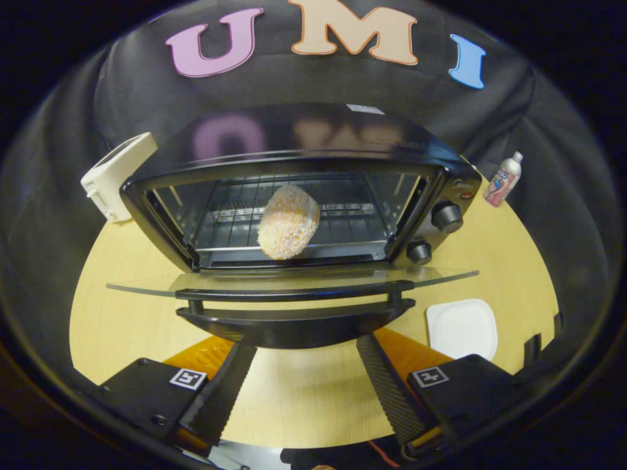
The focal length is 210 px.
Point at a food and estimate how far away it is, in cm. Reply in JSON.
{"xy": [289, 222], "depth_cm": 19.8}
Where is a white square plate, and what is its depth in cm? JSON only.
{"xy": [462, 328], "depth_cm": 22.7}
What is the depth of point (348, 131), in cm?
17.4
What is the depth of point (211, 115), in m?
0.229
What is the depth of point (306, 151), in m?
0.142
